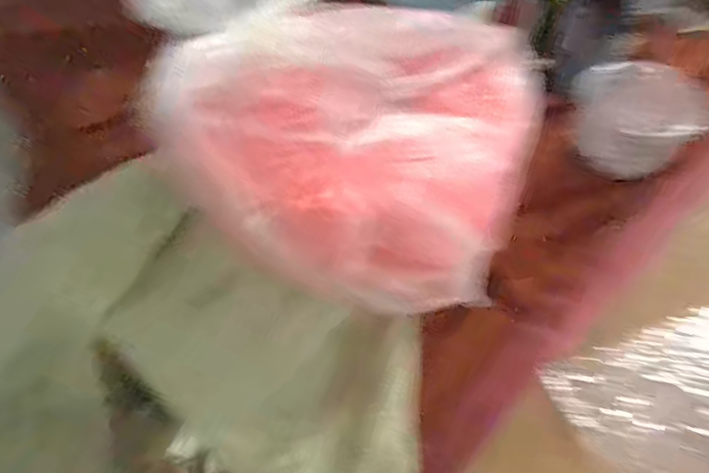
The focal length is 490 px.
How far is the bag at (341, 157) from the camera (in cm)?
39.4
